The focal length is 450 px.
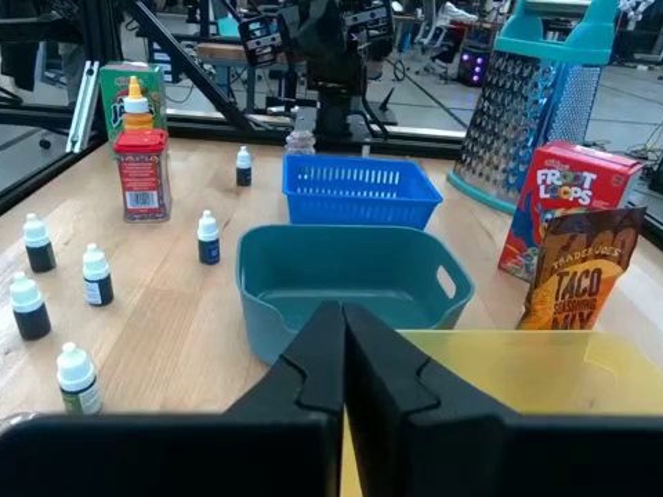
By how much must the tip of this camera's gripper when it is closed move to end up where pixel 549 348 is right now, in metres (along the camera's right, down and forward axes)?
(0.116, 0.037, 0.144)

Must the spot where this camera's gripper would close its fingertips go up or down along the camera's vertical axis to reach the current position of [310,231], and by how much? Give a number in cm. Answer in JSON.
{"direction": "up", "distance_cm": 3.1}

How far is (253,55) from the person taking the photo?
1.789 ft

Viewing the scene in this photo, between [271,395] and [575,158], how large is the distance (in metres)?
0.384

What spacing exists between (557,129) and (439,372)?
540mm

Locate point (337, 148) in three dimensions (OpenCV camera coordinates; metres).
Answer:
(0.009, -0.159, 0.712)

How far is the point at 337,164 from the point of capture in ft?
1.679

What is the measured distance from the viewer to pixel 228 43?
187.6cm

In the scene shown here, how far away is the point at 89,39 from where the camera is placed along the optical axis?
0.632 meters

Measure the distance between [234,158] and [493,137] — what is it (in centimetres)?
35.5

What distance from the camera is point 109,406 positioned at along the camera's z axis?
0.254 m

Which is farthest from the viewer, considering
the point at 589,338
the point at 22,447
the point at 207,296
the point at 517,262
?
the point at 517,262

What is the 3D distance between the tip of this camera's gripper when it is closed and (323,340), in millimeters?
28

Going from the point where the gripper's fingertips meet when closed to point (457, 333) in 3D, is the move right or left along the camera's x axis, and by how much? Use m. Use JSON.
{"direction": "right", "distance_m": 0.063}

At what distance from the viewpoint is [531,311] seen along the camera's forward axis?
0.917 feet

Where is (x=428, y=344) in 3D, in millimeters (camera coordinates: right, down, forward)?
(51, 51, 242)

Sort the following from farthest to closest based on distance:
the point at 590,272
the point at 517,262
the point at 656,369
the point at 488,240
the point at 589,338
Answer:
the point at 488,240, the point at 517,262, the point at 590,272, the point at 589,338, the point at 656,369

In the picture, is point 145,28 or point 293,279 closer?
point 293,279

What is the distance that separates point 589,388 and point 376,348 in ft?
0.788

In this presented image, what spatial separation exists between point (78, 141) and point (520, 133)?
0.587 meters

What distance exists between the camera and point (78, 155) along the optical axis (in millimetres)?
603

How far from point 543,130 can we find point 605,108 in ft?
16.549

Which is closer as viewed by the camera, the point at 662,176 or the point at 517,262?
the point at 517,262

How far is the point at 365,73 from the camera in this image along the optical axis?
26.08 inches

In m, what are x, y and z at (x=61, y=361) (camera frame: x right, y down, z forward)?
(-0.143, 0.060, 0.227)

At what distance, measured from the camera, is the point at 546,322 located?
28.5 centimetres

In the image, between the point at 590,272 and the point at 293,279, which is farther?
the point at 293,279
